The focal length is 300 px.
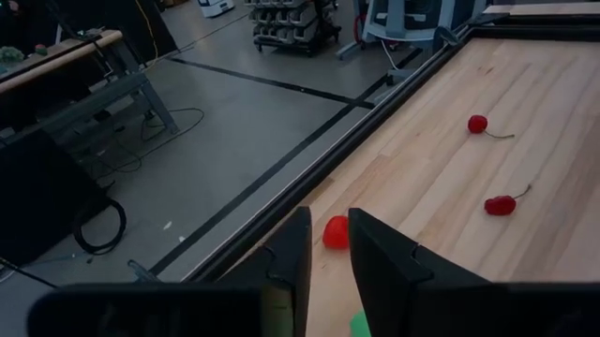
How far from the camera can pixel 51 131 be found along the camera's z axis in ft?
6.78

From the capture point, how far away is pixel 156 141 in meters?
2.60

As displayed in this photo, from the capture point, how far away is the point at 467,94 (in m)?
0.52

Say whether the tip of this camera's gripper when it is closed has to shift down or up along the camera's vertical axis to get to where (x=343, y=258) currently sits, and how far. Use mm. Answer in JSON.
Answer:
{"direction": "down", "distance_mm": 81}

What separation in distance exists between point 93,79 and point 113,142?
0.70 meters

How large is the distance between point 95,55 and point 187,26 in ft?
12.36

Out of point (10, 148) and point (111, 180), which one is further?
point (111, 180)

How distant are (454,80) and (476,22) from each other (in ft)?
0.73

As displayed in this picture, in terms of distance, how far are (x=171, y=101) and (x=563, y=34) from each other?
3.27 meters

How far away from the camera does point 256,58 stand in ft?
11.55

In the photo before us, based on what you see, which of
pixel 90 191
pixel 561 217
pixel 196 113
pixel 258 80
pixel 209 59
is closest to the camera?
pixel 561 217

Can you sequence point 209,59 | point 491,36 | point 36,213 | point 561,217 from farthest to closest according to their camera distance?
point 209,59, point 36,213, point 491,36, point 561,217

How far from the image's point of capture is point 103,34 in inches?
83.46

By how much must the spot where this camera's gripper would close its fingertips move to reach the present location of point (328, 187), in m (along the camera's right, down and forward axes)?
(0.028, 0.005, 0.324)

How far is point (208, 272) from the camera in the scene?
36.2 centimetres

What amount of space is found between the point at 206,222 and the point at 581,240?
163.4 cm

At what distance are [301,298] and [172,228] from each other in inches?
72.29

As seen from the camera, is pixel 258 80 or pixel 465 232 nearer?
pixel 465 232

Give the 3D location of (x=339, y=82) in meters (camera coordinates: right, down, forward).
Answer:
(0.322, -0.751, 2.577)

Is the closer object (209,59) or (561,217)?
(561,217)

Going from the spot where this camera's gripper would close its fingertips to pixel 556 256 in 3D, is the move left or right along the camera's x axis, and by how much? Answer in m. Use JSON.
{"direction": "right", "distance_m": 0.232}

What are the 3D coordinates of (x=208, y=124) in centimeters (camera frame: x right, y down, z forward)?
(-80.3, -40.5, 260.5)

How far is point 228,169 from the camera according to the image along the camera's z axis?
203.2cm

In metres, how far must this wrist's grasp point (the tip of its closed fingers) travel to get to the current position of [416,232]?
0.27

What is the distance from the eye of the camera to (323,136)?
2.04 m

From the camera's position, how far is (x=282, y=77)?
2.96 metres

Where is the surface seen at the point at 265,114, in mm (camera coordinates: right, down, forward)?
(-295, -460, 2472)
